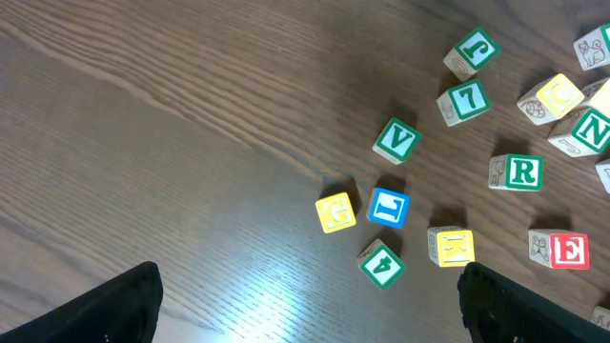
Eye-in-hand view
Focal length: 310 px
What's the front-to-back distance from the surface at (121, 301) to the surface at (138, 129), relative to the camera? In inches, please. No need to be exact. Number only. 10
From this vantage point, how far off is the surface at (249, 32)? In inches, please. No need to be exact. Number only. 13
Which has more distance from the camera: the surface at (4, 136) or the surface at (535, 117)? surface at (4, 136)
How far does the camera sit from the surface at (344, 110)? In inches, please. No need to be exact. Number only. 12
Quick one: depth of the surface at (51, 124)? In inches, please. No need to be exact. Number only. 13
